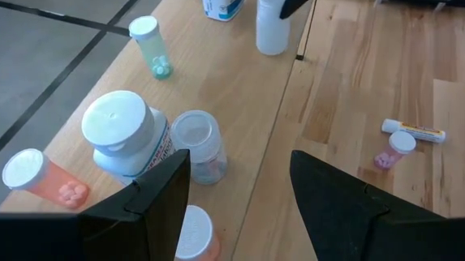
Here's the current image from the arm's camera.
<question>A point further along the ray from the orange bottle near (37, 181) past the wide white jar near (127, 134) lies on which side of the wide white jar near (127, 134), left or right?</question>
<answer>right</answer>
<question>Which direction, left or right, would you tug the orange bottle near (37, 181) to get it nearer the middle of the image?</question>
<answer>right</answer>
